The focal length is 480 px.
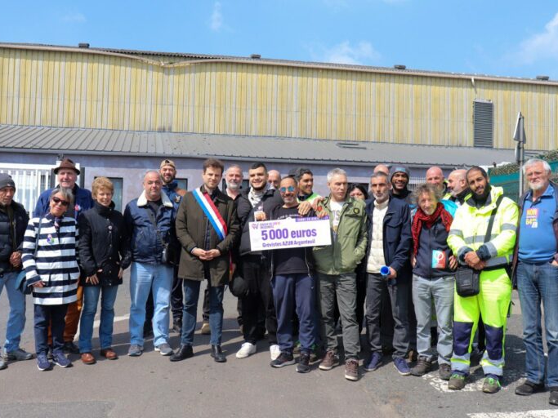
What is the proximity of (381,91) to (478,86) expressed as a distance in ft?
18.4

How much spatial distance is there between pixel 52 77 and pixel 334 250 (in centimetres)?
2203

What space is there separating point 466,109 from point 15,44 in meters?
22.8

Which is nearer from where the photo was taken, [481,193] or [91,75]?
[481,193]

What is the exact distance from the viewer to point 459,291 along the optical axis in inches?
176

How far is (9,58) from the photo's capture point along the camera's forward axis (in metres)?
22.5

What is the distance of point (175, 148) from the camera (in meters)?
19.4

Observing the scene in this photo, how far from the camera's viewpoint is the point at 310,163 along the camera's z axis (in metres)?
19.2

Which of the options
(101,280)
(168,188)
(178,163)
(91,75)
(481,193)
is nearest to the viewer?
(481,193)

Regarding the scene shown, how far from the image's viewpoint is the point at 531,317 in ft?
14.4

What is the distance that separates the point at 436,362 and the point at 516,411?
1.23 meters

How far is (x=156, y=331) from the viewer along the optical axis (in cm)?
548

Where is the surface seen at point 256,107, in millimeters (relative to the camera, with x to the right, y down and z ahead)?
(-1135, -5044, 23772)

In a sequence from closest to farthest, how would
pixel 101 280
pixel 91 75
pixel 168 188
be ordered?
pixel 101 280
pixel 168 188
pixel 91 75

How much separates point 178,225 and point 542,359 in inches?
150

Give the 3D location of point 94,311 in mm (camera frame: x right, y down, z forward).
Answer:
(-2044, 1135, 5290)

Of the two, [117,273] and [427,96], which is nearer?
[117,273]

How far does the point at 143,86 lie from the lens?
76.0 ft

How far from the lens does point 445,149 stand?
24691mm

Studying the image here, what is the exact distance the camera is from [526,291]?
4385 mm

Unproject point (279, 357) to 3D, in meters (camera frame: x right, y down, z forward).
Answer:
(0.01, 1.57, 5.07)

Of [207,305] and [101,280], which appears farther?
[207,305]

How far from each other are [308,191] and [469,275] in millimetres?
1901
